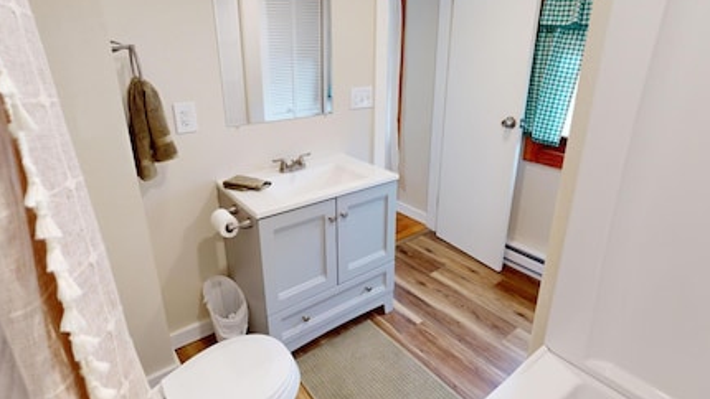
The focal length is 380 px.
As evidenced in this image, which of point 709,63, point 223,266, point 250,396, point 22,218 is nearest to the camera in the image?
point 22,218

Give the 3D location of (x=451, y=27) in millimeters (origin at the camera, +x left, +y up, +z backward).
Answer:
(-609, 1093, -2332)

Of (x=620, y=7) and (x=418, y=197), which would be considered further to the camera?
(x=418, y=197)

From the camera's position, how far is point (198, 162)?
1.71 meters

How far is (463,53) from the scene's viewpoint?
7.52 ft

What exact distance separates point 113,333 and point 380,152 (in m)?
1.98

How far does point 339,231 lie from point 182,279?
0.78m

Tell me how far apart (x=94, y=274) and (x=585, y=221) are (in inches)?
39.1

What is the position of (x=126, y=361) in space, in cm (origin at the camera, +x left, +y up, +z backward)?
(25, -18, -44)

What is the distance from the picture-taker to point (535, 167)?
2330 millimetres

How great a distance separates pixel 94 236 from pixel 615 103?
979 mm

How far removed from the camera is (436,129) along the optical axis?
2663 millimetres

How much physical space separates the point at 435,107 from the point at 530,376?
6.35 feet

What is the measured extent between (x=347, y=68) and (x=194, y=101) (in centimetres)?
81

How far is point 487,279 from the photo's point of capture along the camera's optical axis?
2430 mm

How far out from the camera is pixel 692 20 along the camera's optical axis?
724 mm

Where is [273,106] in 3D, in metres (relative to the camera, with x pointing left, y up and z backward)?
(0.40, 0.46, -1.84)

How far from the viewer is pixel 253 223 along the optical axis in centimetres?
154

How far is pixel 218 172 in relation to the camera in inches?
69.9

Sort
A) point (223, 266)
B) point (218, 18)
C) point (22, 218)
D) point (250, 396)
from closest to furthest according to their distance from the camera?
point (22, 218), point (250, 396), point (218, 18), point (223, 266)

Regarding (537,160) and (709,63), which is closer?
(709,63)

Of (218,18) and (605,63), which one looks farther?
(218,18)

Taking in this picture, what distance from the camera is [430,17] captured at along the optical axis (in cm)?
256
